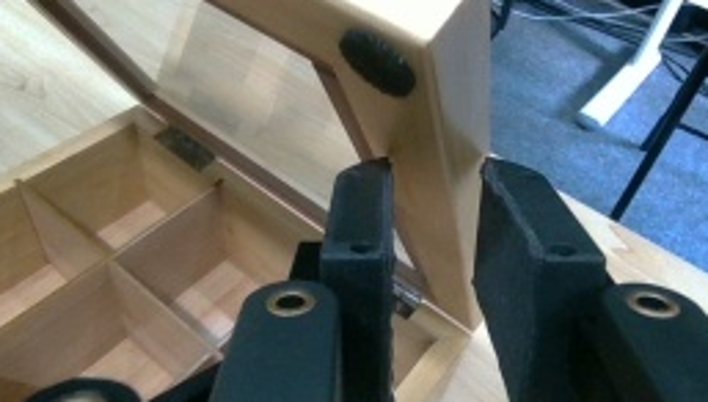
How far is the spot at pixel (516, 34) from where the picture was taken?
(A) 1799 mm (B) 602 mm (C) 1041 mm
A

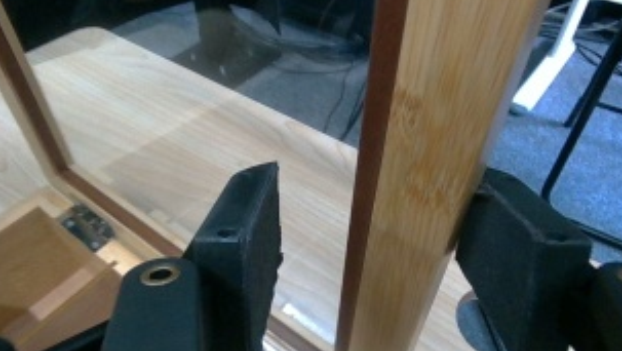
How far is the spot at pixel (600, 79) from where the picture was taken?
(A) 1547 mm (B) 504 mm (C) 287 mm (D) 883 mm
D

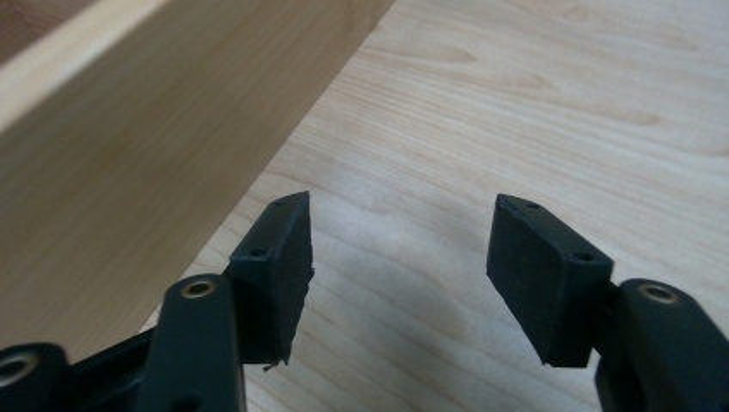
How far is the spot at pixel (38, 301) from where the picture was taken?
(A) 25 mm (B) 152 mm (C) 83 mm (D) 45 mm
C

